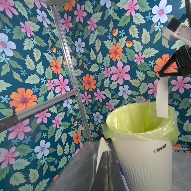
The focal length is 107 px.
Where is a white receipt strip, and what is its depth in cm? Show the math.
Pixel: (162, 97)
Edge pixels: (161, 117), (162, 76)
Span in pixels = √((162 − 161)² + (117 − 76)²) = 41 px
Actual span ≈ 13.2 cm
Depth = focal length × actual span / span in pixels = 107 × 13.2 / 41 = 34.4 cm
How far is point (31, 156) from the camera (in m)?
0.52
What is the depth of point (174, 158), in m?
0.59
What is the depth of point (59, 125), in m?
0.68
